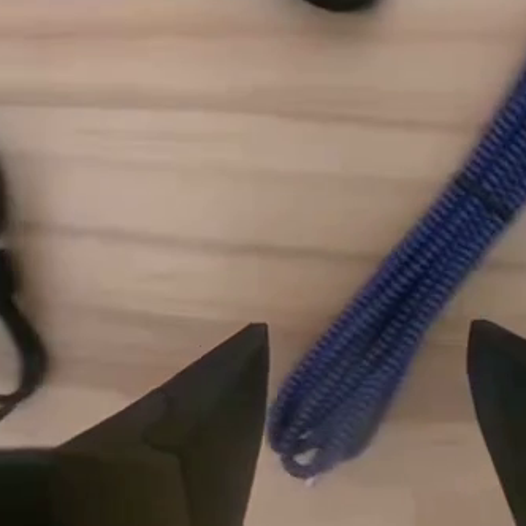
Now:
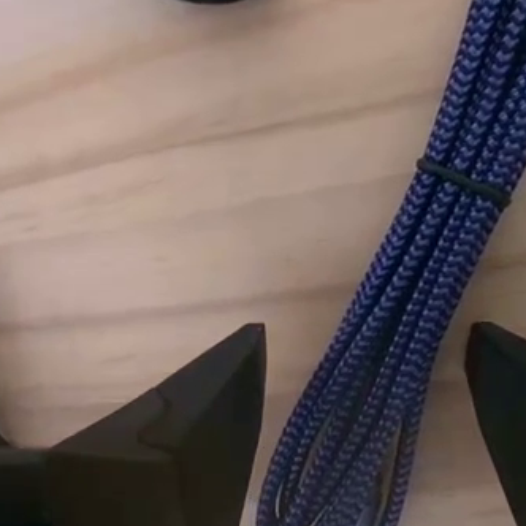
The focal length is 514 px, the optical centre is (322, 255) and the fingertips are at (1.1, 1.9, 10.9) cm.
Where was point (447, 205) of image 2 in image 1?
[470, 214]
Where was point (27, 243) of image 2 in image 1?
[88, 157]
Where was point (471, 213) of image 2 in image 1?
[486, 224]
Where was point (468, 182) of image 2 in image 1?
[490, 201]
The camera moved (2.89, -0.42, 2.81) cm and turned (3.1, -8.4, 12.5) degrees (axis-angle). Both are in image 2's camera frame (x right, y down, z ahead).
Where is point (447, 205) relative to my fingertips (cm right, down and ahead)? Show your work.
In image 1: (470, 214)
Lens distortion: small
With the camera's turn undone = (470, 214) rotated by (-3.1, 8.4, -12.5) degrees = (544, 199)
Shift in x = 544 - 447 = 97 px
Pixels from centre = 544 - 322 = 222 px
Depth = (focal length * move right - pixels from centre * move ahead) / shift = (514 * 2.89 - 222 * 2.81) / 97 = (1485.46 - 623.82) / 97 = 861.64 / 97 = 8.9 cm
Right of the camera = (x - centre x) * depth / focal length = (447 - 322) * 8.9 / 514 = 2.2 cm
Down from the camera = (y - centre y) * depth / focal length = (205 - 255) * 8.9 / 514 = -0.9 cm
From the fingertips = (right, down, depth) - fingertips = (2.2, -0.9, 8.9) - (1.1, 1.9, 10.9) = (1.1, -2.8, -2.0) cm
If I closed now, would that point be between the fingertips? no
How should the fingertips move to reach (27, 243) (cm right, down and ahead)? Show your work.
In image 1: (88, 157)
Lens distortion: small
With the camera's turn undone = (88, 157) rotated by (-3.1, 8.4, -12.5) degrees = (163, 232)
Shift in x = 163 - 27 = 136 px
Pixels from centre = 163 - 322 = -159 px
Depth = (focal length * move right - pixels from centre * move ahead) / shift = (514 * 2.89 - (-159) * 2.81) / 136 = (1485.46 - (-446.79)) / 136 = 1932.25 / 136 = 14.2 cm
Right of the camera = (x - centre x) * depth / focal length = (27 - 322) * 14.2 / 514 = -8.1 cm
Down from the camera = (y - centre y) * depth / focal length = (243 - 255) * 14.2 / 514 = -0.3 cm
From the fingertips = (right, down, depth) - fingertips = (-8.1, -0.3, 14.2) - (1.1, 1.9, 10.9) = (-9.2, -2.2, 3.3) cm
If I closed now, would that point be between the fingertips? no
